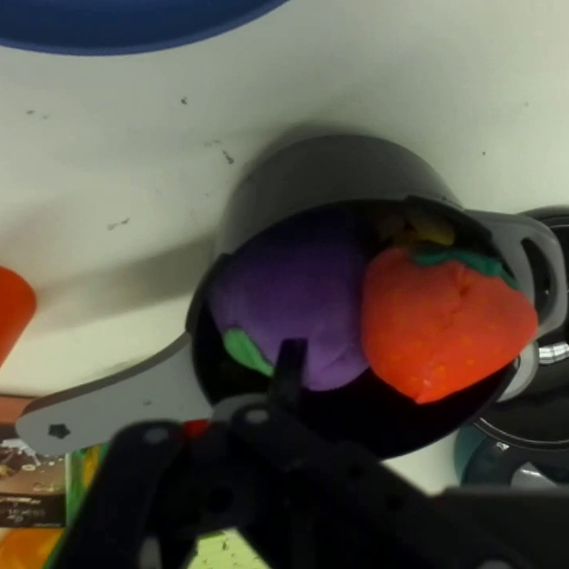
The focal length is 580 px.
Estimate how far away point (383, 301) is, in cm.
18.0
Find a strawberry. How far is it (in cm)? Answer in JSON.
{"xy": [445, 329], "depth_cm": 17.1}
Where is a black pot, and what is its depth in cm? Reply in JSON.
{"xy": [341, 170], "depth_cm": 19.2}
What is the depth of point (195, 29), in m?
0.191
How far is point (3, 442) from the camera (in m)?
0.280
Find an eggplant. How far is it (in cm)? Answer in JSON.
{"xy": [294, 296], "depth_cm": 19.0}
